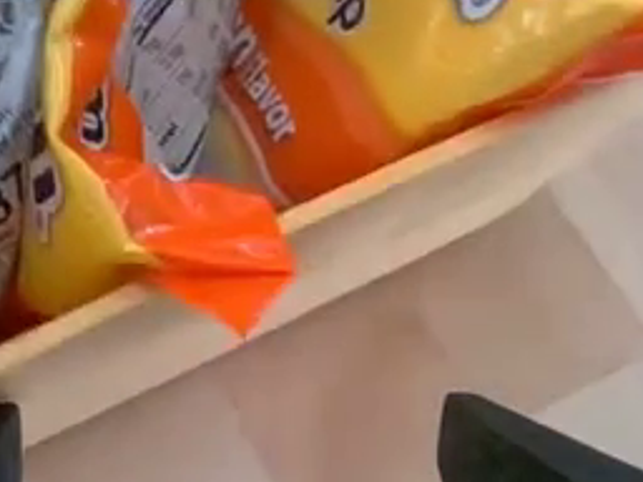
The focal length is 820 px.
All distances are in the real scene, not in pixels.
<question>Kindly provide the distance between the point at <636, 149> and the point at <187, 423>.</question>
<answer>approx. 13.4 cm</answer>
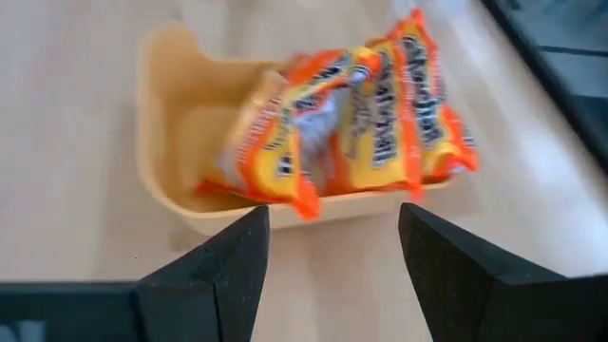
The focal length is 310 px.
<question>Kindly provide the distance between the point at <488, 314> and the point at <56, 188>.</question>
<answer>approx. 25.8 cm</answer>
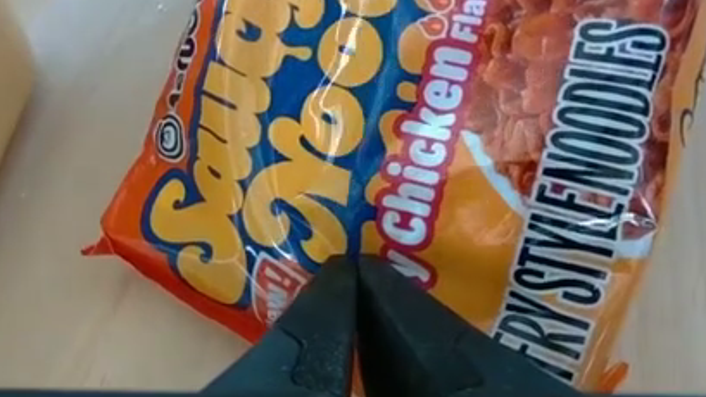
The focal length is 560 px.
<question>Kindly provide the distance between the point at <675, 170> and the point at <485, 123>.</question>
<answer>approx. 3.2 cm</answer>
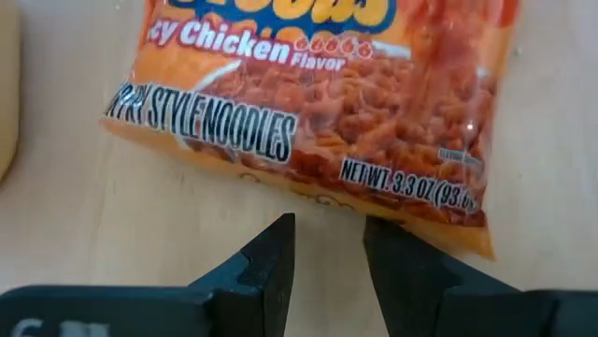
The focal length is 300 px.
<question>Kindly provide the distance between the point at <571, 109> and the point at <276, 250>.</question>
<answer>approx. 11.0 cm</answer>
